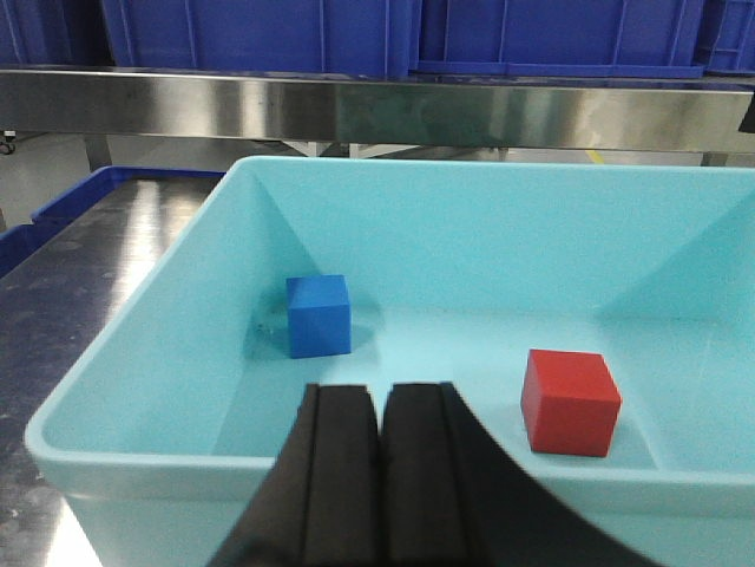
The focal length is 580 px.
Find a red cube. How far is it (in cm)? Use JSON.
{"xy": [570, 401], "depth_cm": 25.5}
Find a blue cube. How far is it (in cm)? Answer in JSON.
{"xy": [319, 315], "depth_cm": 32.4}
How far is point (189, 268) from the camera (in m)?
0.248
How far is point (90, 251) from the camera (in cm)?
42.1
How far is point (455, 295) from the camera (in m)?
0.381
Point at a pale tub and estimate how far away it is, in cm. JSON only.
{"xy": [177, 343], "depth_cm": 23.5}
